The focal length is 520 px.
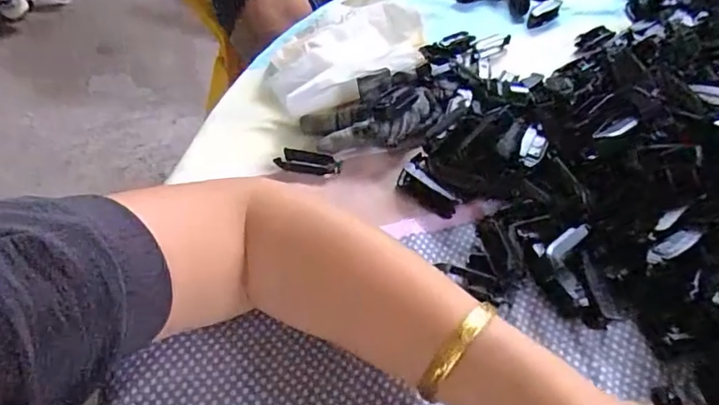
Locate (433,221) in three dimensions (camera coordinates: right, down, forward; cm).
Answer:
(5.2, 1.3, 38.9)

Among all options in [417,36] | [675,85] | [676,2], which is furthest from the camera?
[676,2]

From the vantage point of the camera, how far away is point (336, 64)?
0.435 m

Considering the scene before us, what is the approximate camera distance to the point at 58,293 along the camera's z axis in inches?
8.47

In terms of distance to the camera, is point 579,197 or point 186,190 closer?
point 186,190

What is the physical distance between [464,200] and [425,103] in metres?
0.097

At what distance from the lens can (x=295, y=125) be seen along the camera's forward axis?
44.1 cm

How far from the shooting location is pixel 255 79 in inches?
18.22

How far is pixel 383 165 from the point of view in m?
0.419

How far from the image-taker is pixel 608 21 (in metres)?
0.615

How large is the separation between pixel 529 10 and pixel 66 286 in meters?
0.552

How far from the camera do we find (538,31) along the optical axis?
0.587 m

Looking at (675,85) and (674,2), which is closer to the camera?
(675,85)

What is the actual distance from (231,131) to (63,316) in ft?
0.806

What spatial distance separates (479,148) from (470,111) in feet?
0.128

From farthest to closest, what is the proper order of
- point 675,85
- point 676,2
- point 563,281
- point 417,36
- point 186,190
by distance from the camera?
point 676,2, point 417,36, point 675,85, point 563,281, point 186,190

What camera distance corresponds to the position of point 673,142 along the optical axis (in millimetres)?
373

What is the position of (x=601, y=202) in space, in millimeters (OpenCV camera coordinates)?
(161, -2, 372)

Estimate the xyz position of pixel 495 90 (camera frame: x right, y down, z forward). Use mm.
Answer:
(113, -97, 452)

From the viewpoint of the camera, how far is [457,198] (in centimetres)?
39.9

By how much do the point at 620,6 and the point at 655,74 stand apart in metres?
0.279

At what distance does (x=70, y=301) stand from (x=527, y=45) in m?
0.508

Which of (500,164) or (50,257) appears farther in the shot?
(500,164)
